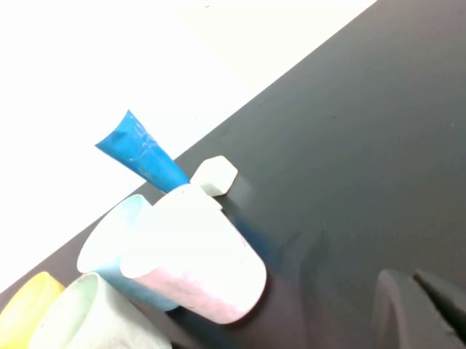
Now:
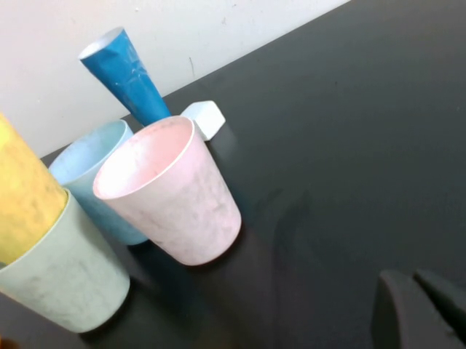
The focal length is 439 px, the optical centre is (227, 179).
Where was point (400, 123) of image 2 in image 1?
[400, 149]
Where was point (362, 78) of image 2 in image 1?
[358, 109]
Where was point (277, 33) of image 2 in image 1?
[273, 77]
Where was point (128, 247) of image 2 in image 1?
[166, 313]
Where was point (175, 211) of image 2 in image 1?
[199, 277]
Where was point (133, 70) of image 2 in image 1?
[143, 144]
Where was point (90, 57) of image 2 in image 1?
[103, 141]
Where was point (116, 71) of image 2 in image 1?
[127, 148]
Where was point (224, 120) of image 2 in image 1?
[237, 171]
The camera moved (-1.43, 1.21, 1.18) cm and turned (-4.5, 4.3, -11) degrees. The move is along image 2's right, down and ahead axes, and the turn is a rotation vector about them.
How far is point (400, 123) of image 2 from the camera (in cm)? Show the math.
Same point in image 1: (400, 149)
Lens distortion: small
With the camera's turn undone = (400, 149) rotated by (4.5, -4.3, 11) degrees = (370, 145)
Disparity in x = 370 - 400 = -30 px
Pixels from centre = 370 - 227 = 143 px
Depth = (focal length * move right - pixels from centre * move ahead) / disparity = (439 * (-1.43) - 143 * 1.18) / (-30) = (-627.77 - 168.74) / (-30) = -796.51 / (-30) = 26.6 cm
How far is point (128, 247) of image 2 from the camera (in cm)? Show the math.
Same point in image 1: (166, 313)
Lens distortion: small
With the camera's turn undone = (166, 313) rotated by (4.5, -4.3, 11) degrees = (112, 261)
Disparity in x = 112 - 128 = -16 px
Pixels from centre = 112 - 227 = -115 px
Depth = (focal length * move right - pixels from centre * move ahead) / disparity = (439 * (-1.43) - (-115) * 1.18) / (-16) = (-627.77 - (-135.7)) / (-16) = -492.07 / (-16) = 30.8 cm
